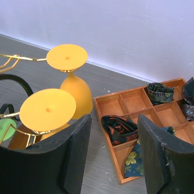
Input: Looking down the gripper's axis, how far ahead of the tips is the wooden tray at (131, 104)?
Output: The wooden tray at (131, 104) lies ahead of the gripper tips, along the gripper axis, by 0.262 m.
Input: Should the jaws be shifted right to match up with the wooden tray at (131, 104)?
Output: Yes
